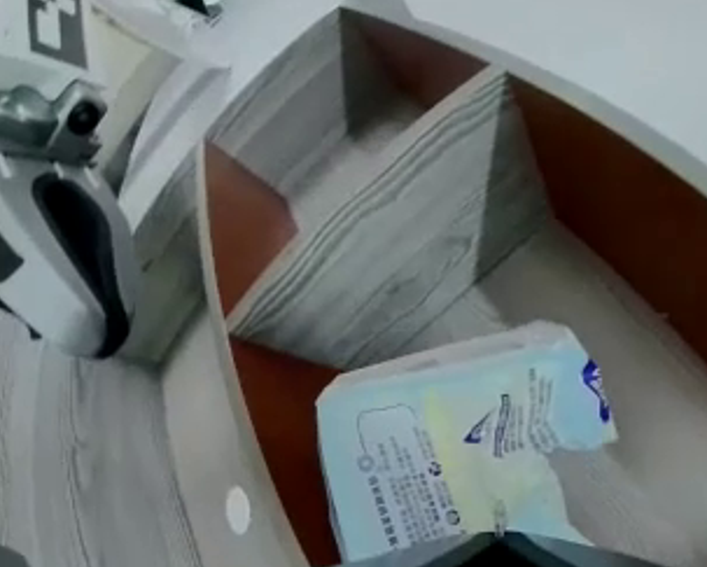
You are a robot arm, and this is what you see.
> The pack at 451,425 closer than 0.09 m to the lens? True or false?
false
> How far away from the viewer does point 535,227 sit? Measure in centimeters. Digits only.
24.5
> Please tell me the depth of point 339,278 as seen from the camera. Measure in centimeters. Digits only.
21.8
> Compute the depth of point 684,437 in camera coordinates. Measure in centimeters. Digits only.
12.7
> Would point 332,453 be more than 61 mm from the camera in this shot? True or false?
true
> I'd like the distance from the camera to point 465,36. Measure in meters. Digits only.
0.197
